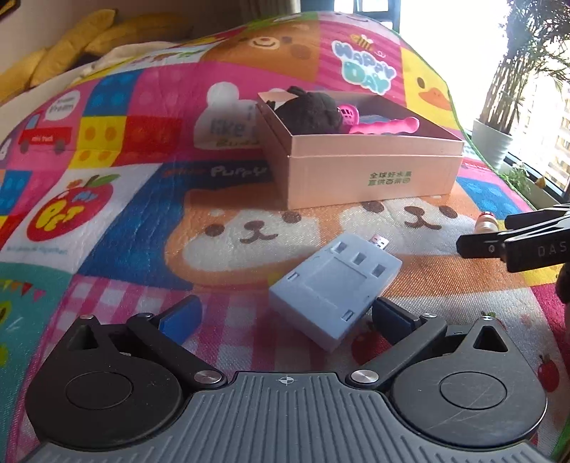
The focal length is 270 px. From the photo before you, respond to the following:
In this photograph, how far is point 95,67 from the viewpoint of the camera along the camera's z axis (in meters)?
0.53

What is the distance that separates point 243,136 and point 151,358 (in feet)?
1.16

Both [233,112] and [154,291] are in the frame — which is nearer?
[154,291]

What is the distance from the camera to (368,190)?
0.24 meters

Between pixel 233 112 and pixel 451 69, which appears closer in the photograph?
pixel 233 112

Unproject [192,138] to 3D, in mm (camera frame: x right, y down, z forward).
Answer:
(-138, -145, 359)

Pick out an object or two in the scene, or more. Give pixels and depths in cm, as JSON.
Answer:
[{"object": "play mat", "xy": [142, 221], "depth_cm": 22.0}, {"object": "grey-white USB hub", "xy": [335, 290], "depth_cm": 14.6}]

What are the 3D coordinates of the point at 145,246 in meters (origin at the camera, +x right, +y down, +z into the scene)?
(-0.113, 0.009, 0.194)

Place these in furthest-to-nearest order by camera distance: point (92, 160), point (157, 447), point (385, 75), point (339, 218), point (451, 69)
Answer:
point (451, 69) → point (385, 75) → point (92, 160) → point (339, 218) → point (157, 447)

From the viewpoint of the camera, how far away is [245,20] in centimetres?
70.9

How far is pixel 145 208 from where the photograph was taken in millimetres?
237

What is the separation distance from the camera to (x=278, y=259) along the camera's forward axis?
0.19 meters

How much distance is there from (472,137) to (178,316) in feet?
6.08

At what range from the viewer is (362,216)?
23.2 cm

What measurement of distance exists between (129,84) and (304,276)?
414mm

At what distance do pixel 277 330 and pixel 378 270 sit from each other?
7.1 centimetres

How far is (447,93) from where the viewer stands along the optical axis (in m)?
0.47

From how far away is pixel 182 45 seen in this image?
536 mm
